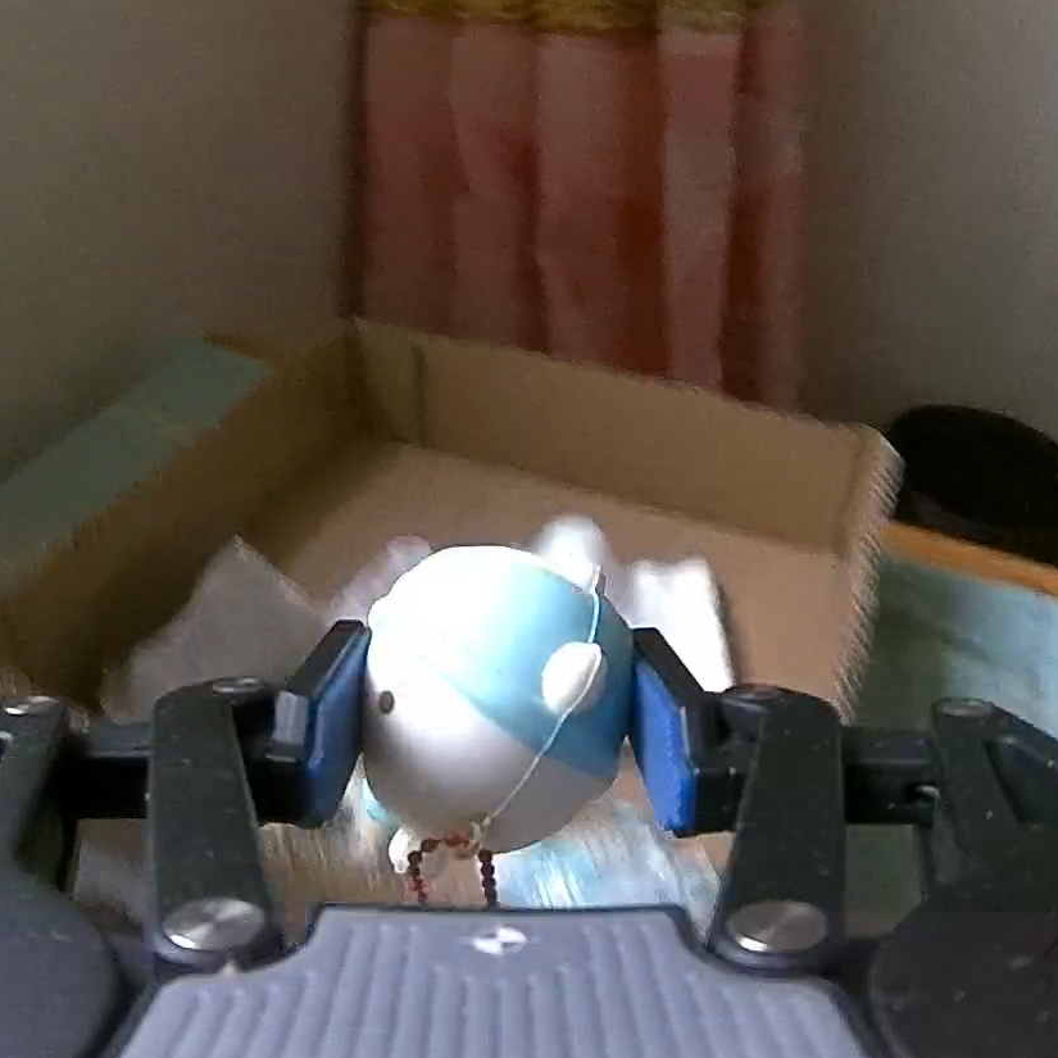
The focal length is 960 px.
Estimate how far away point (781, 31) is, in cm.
73.3
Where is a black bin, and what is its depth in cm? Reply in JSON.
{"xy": [981, 464], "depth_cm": 104.4}
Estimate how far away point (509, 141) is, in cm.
70.4
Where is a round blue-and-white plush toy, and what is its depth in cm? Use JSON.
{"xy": [487, 689], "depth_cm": 11.7}
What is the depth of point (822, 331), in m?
1.099
